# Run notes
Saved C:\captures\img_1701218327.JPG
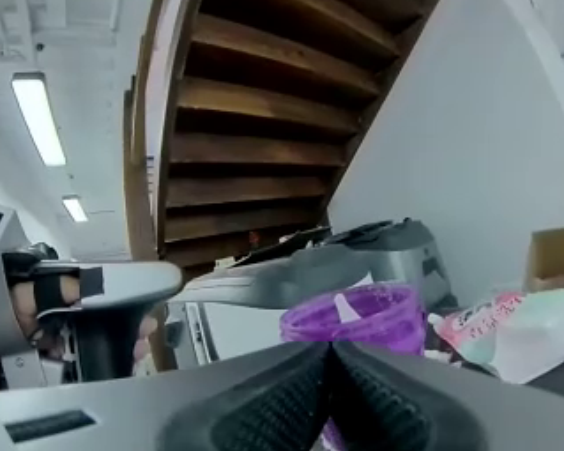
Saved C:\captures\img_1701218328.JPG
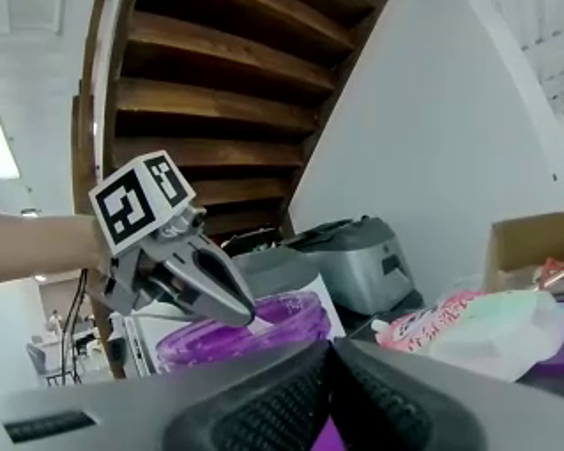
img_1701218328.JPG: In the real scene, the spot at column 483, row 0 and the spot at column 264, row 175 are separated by 78.5 inches, point to point.
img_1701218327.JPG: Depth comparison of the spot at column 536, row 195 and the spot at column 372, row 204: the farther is the spot at column 372, row 204.
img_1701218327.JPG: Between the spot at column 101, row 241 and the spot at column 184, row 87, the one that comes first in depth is the spot at column 184, row 87.
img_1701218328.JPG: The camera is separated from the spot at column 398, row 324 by 16.0 inches.
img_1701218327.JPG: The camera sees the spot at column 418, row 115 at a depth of 54.7 inches.
